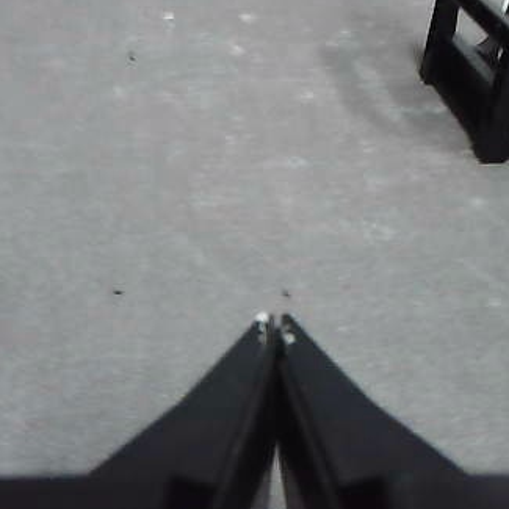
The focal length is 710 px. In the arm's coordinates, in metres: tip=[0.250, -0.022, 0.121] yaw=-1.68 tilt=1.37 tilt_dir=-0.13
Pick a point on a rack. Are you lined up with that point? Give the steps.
Rack: at (498, 79)
Spot straight below the gripper: below the image
Error right in the image ≈ 0.133 m
Error up in the image ≈ 0.281 m
Image right, in the arm's axes = (cos(yaw), sin(yaw)) = (cos(-1.68), sin(-1.68)) = (-0.109, -0.994)
Image up, in the arm's axes = (-sin(yaw), cos(yaw)) = (0.994, -0.109)
Move = error right · image right + error up · image up = 0.133 · (-0.109, -0.994) + 0.281 · (0.994, -0.109) = (0.265, -0.163) m
New position = tip + move = (0.250, -0.022) + (0.265, -0.163) = (0.515, -0.185) m
Length of the move = √(0.265² + (-0.163)²) = 0.311 m
Lined up (within 0.02 m)? 0.311 ≥ 0.02, so no
